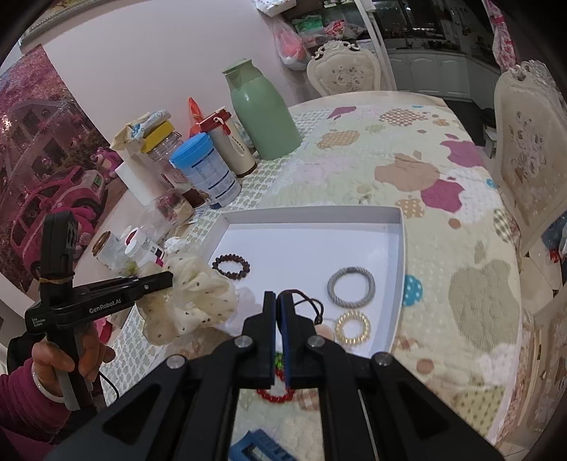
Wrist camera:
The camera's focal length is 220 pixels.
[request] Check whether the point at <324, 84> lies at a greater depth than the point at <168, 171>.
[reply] Yes
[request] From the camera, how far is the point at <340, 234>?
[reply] 312 mm
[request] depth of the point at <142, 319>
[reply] 389 mm
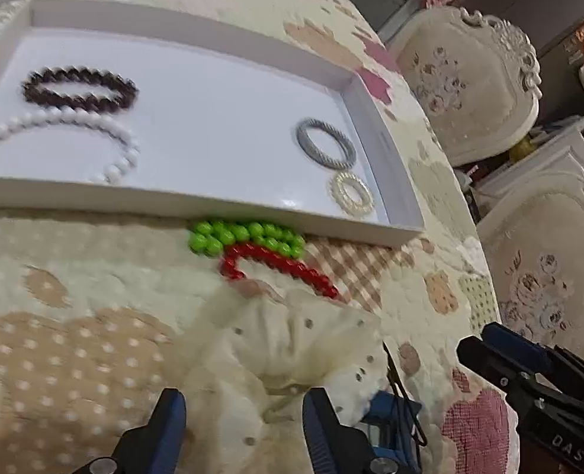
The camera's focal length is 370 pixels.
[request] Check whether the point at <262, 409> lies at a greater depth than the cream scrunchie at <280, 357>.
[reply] No
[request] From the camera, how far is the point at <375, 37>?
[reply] 633 mm
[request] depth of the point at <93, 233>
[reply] 177 mm
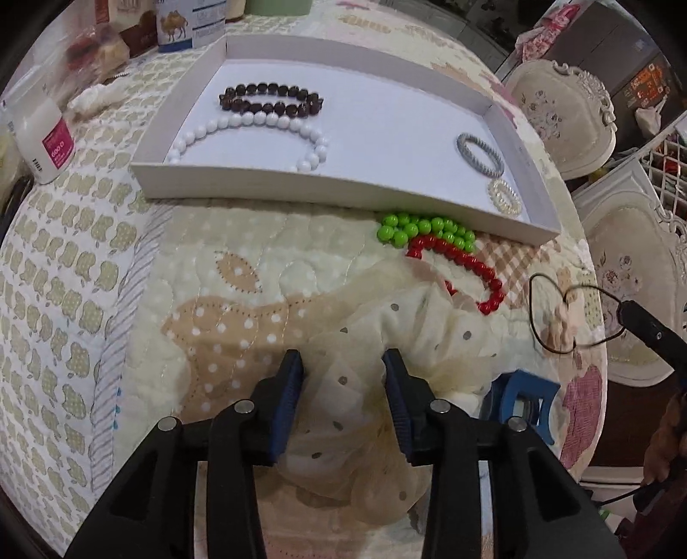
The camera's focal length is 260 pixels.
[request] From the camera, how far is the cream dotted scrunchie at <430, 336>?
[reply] 118 mm
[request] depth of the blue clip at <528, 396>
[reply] 132 mm
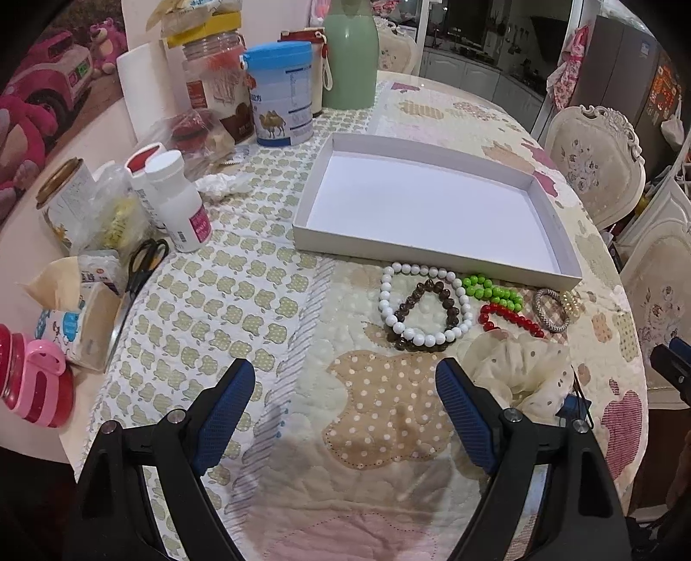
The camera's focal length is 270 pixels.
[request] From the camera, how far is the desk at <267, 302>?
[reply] 231 mm
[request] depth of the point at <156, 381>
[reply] 183 mm
